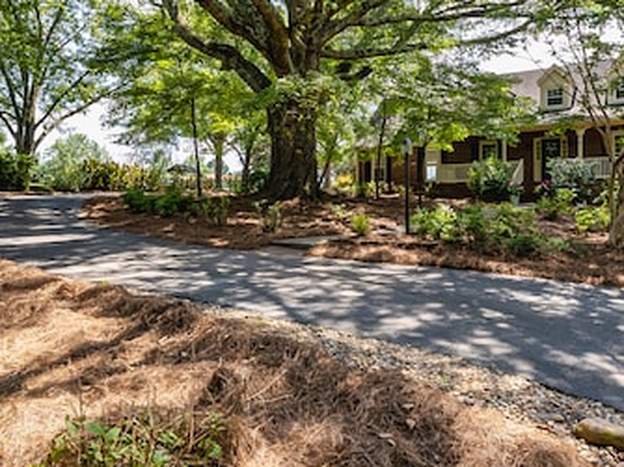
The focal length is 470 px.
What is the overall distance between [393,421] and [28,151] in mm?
27228

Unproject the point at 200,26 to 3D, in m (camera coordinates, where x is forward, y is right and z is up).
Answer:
(13.72, -3.07, 6.00)

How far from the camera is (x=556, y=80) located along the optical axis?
16018mm

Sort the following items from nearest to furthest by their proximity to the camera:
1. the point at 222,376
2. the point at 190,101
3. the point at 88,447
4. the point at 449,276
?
1. the point at 88,447
2. the point at 222,376
3. the point at 449,276
4. the point at 190,101

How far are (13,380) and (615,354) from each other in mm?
3329

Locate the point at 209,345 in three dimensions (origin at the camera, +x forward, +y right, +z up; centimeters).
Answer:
(278, -52, -59)

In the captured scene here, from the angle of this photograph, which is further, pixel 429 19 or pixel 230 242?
pixel 429 19

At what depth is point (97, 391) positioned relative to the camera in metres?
2.18

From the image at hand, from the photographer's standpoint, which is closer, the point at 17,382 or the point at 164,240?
the point at 17,382

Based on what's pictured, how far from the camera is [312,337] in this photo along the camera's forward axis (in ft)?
10.3

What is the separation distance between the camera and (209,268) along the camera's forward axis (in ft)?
19.0

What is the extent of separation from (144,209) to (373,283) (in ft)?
27.5

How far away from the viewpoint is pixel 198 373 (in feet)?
7.67

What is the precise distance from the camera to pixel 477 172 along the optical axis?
598 inches

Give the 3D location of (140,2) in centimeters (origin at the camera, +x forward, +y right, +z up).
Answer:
(1363, -464, 655)

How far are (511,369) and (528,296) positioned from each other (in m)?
1.89

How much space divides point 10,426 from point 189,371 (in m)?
0.67

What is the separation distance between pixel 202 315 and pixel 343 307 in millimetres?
1233

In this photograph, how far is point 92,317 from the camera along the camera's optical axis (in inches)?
135

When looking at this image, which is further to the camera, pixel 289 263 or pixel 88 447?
pixel 289 263

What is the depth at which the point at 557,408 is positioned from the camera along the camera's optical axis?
2221mm

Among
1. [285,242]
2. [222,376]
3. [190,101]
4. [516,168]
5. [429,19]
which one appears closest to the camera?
[222,376]

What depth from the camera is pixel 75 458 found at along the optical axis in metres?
1.60
